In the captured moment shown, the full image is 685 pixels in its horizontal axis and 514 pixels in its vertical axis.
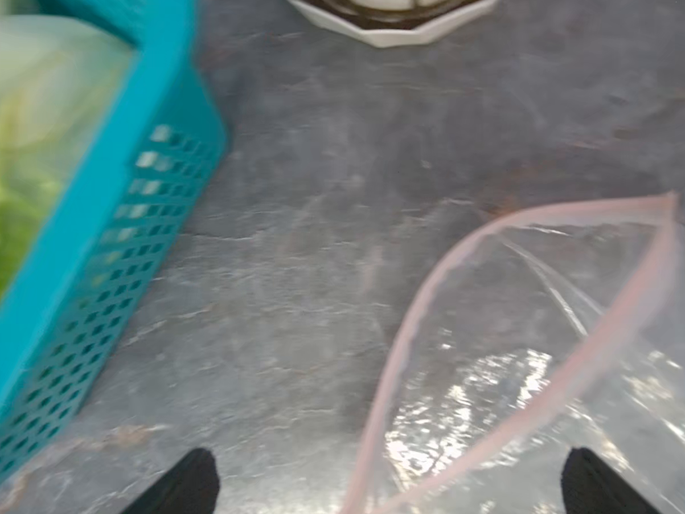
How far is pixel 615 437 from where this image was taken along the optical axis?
18.3 centimetres

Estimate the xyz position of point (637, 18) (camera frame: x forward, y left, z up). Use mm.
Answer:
(184, -155, 117)

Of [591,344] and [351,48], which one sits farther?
[351,48]

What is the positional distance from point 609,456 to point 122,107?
25.3 cm

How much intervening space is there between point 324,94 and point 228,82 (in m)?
0.058

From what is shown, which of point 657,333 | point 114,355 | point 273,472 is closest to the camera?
point 657,333

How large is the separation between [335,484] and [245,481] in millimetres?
52

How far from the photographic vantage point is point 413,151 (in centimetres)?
20.7

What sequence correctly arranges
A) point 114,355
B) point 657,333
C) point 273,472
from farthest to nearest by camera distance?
point 114,355 → point 273,472 → point 657,333

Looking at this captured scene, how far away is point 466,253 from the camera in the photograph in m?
0.200

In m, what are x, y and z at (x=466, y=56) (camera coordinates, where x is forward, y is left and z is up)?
(0.202, -0.068, 0.102)

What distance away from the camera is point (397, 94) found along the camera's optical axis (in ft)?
0.688

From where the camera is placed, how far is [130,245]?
0.615 feet

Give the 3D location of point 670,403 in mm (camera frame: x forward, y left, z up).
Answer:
(178, -168, -70)

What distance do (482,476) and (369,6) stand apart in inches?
9.43

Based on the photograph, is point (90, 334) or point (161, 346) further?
point (161, 346)

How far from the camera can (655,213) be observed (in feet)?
0.592

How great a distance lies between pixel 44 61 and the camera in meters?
0.170

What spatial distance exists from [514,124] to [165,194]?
179 millimetres

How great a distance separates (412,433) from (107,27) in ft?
0.823

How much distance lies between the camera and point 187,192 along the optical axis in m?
0.216

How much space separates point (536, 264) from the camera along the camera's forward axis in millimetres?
193

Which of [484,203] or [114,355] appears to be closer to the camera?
[484,203]
